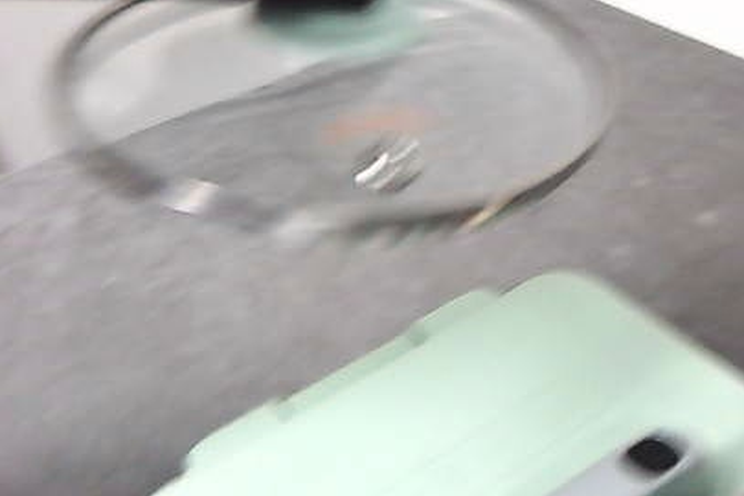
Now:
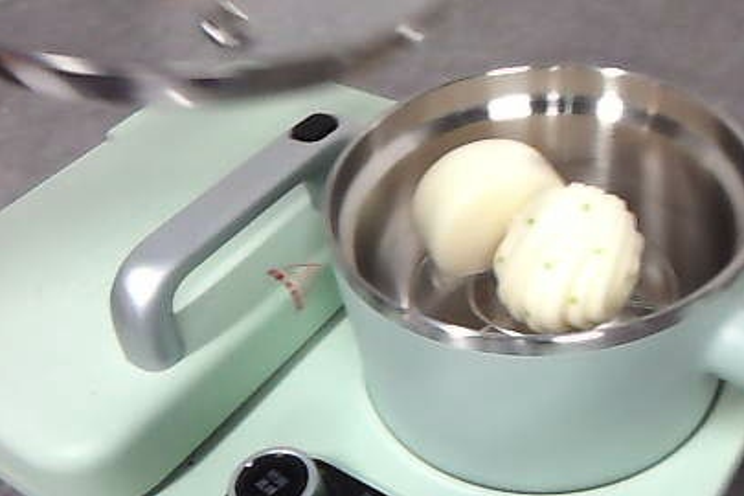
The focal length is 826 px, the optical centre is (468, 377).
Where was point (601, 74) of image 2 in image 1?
out of view
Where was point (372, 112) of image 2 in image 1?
[711, 384]
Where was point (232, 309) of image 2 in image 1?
out of view
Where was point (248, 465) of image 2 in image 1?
out of view
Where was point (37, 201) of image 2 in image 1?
[330, 410]
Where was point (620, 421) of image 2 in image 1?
out of view
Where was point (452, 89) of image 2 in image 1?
out of view
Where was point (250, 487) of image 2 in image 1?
out of view
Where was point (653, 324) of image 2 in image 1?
out of view
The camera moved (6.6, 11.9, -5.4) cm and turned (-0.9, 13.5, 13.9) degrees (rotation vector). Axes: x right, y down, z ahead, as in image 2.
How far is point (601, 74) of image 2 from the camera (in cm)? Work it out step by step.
Same point in image 1: out of view, so can't triangulate
Estimated depth ~ 33.3 cm
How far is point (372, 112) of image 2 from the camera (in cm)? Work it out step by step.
Same point in image 1: (711, 384)
Lens distortion: small
Corrected for the turn = (711, 384) rotated by (0.9, -13.5, -13.9) degrees = (505, 338)
Parallax in y = 338 - 112 = 226 px
Pixels from centre = 338 - 377 = -39 px
Depth = (focal length * move down - pixels from centre * move ahead) / parallax = (826 * 11.9 - (-39) * (-5.4)) / 226 = (9829.4 - 210.6) / 226 = 9618.8 / 226 = 42.6 cm
